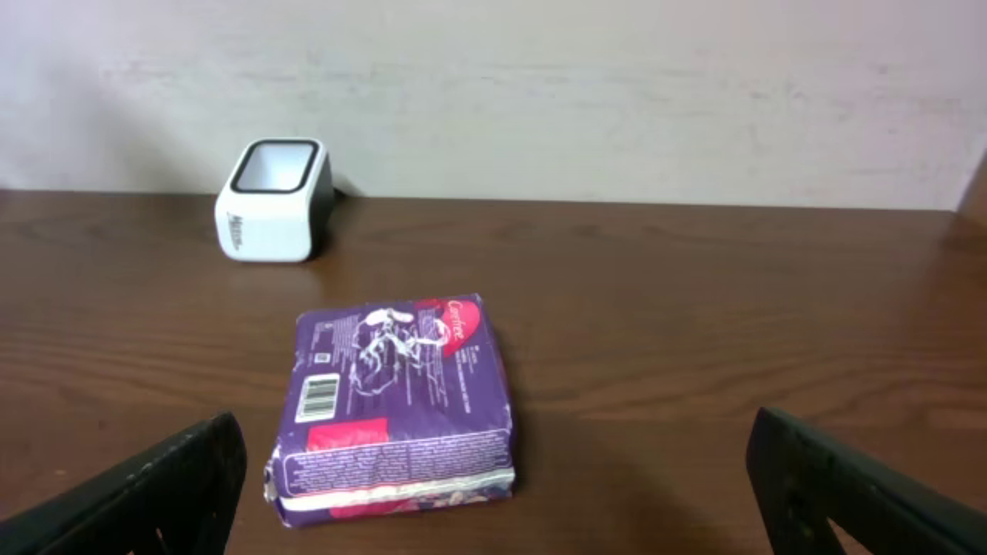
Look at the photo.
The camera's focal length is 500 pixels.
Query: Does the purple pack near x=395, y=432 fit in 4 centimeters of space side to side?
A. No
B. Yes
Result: A. No
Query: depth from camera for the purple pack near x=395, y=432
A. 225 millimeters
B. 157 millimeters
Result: A. 225 millimeters
